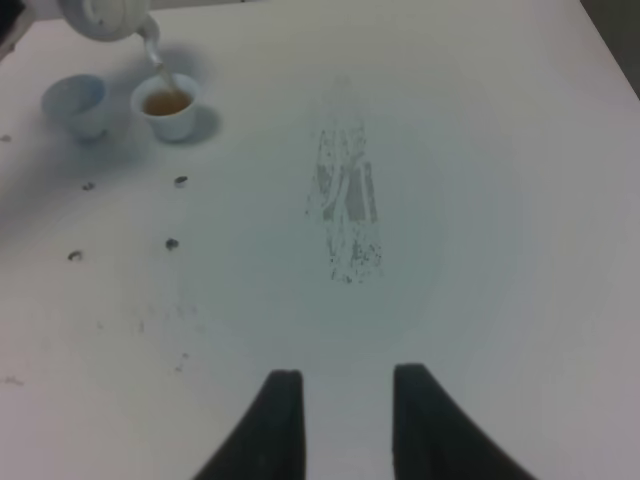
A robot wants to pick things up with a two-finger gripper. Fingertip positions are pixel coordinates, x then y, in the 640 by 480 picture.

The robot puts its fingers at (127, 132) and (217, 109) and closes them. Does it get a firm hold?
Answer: Yes

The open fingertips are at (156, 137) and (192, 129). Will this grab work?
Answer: No

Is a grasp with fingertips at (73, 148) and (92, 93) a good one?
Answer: Yes

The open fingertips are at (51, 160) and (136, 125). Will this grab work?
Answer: No

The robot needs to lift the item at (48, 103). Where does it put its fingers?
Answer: [[40, 134], [127, 105]]

